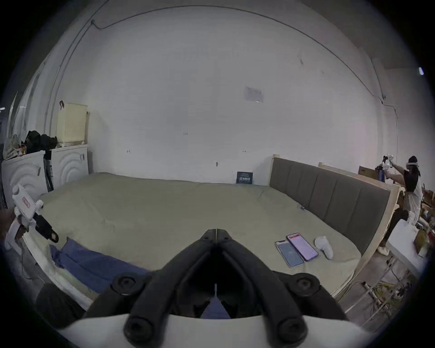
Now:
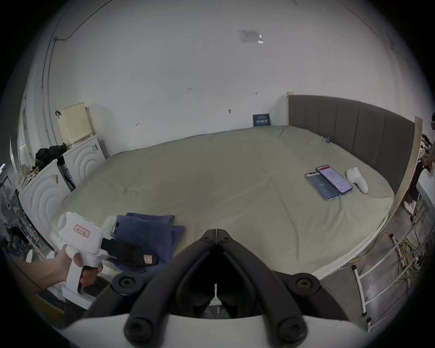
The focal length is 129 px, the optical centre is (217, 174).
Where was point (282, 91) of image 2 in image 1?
[269, 153]
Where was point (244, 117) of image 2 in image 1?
[229, 172]
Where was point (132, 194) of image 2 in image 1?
[110, 228]
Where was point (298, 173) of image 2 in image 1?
[269, 240]
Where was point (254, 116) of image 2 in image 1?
[238, 173]
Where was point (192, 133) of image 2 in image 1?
[177, 177]
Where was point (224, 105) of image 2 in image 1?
[213, 157]
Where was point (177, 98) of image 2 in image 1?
[172, 139]
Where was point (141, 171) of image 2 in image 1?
[122, 204]
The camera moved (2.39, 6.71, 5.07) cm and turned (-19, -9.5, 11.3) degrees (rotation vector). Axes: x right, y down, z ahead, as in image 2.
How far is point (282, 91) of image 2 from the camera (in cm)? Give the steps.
In image 1: (269, 153)
Lens distortion: too large to triangulate
Estimated depth ~ 100.4 cm
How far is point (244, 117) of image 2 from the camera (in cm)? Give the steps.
In image 1: (229, 172)
Lens distortion: small
Corrected for the turn = (229, 172) rotated by (19, 9.5, -11.3) degrees = (248, 122)
Parallax in y = 122 - 117 = 5 px, too small to triangulate
Estimated depth ~ 115.9 cm
